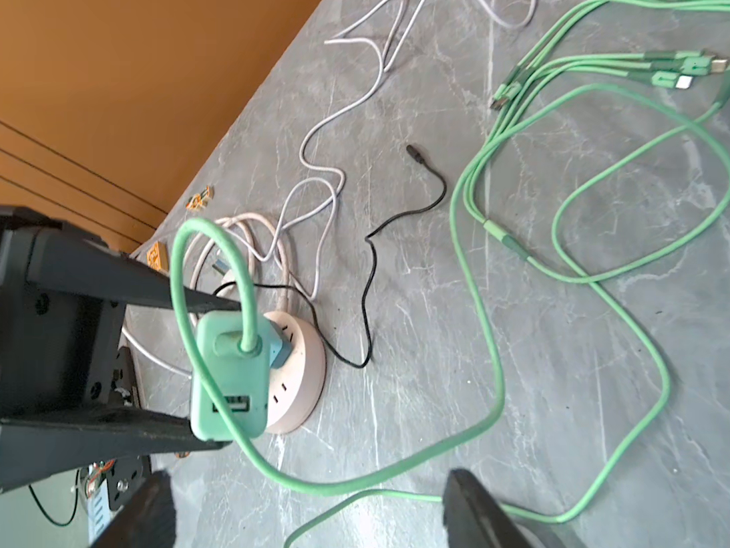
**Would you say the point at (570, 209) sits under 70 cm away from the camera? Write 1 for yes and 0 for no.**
1

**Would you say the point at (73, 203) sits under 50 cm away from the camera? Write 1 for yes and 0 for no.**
0

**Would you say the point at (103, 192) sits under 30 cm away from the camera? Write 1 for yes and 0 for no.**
0

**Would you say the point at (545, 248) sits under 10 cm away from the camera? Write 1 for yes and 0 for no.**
0

